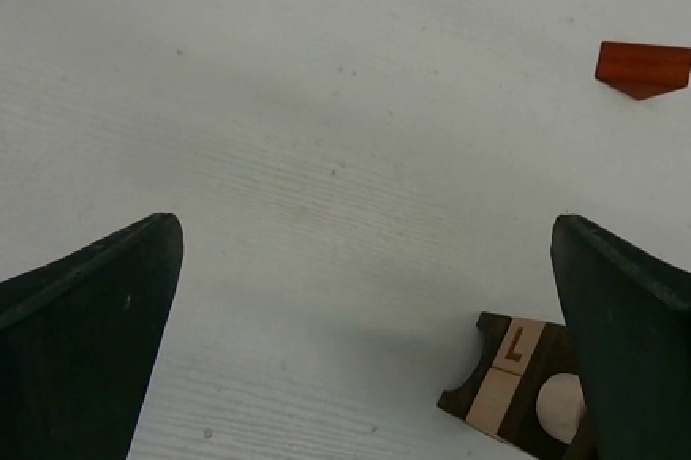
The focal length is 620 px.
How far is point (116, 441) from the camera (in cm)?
11.7
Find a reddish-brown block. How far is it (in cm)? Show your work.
Position in the image: (645, 71)
Opposite edges: (597, 68), (688, 76)
Size in pixels = √((688 - 597)² + (76 - 68)²) = 91 px
Physical size ≈ 5.9 cm
Distance from the camera = focal length × physical size / size in pixels = 620 × 5.9 / 91 = 40.2 cm
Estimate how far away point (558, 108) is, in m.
0.410
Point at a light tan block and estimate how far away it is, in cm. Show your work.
Position in the image: (522, 334)
Opposite edges: (507, 370), (529, 320)
Size in pixels = √((529 - 507)² + (370 - 320)²) = 55 px
Physical size ≈ 2.8 cm
Distance from the camera = focal length × physical size / size in pixels = 620 × 2.8 / 55 = 31.6 cm
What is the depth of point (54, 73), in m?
0.293
